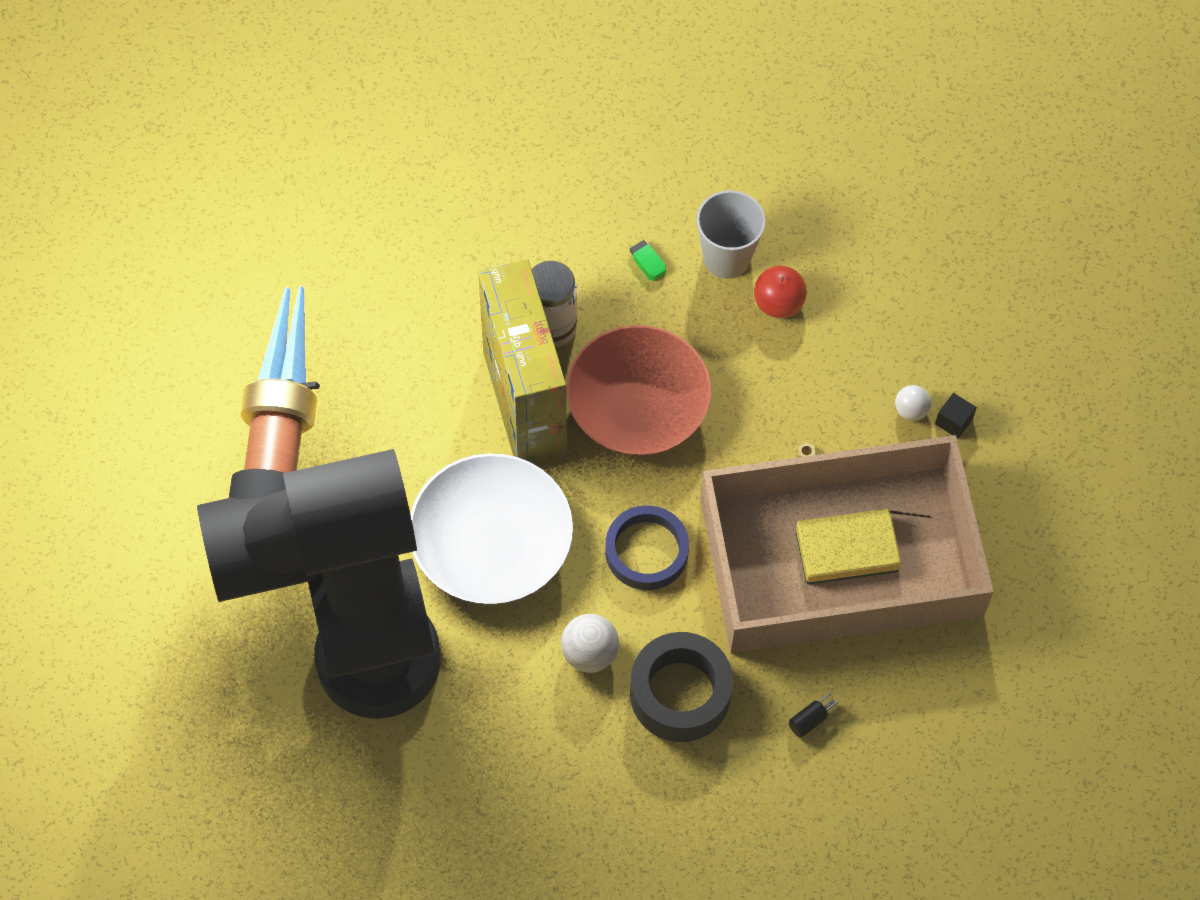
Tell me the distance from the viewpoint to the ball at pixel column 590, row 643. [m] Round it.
It's about 3.0 meters away.
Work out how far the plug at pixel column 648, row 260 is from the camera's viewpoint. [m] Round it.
That's 3.2 meters.
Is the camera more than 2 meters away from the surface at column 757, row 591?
Yes.
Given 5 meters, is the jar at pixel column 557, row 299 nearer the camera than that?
Yes.
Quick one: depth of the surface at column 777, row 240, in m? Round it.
Around 3.3 meters.
